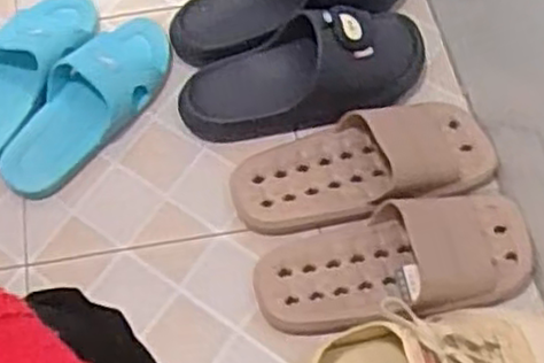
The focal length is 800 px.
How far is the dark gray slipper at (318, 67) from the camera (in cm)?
87.9
